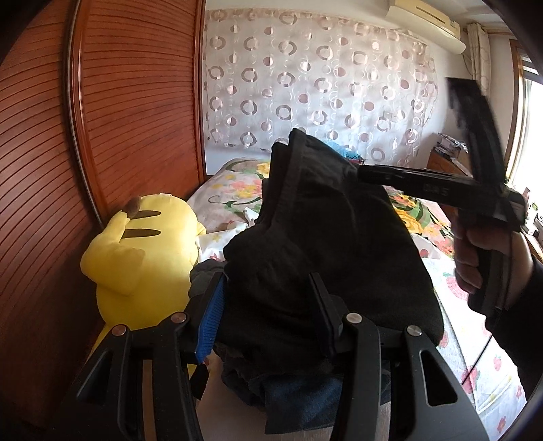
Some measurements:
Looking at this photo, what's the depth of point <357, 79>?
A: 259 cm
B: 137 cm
B
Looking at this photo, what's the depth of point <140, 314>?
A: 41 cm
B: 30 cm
B
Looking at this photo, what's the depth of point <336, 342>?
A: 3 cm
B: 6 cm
B
